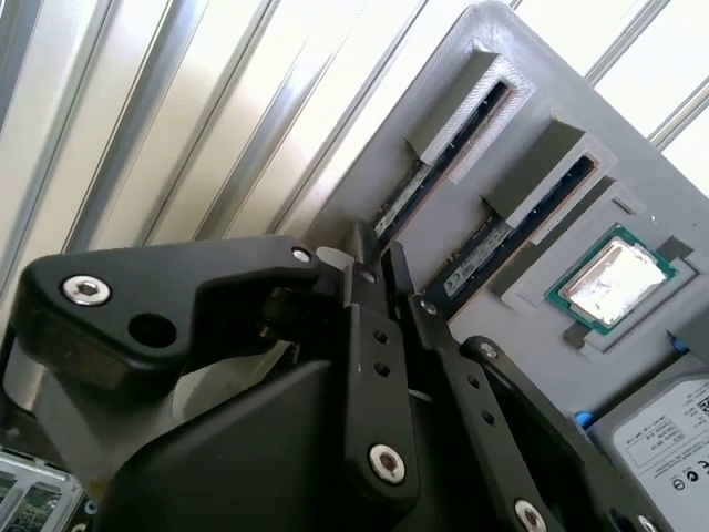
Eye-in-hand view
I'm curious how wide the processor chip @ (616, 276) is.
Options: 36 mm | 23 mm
36 mm
